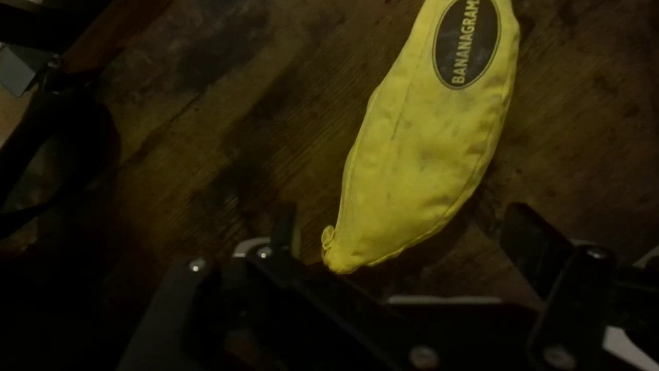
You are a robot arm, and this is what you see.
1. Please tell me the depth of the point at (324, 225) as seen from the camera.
26.8 cm
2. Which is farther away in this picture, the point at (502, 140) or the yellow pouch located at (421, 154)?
The point at (502, 140)
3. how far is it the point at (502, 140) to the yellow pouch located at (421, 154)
8.9 cm
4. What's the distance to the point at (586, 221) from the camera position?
27.8 cm
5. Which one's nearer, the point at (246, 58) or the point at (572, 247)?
The point at (572, 247)
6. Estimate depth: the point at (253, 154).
25.6 cm
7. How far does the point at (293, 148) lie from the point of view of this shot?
25.7 cm
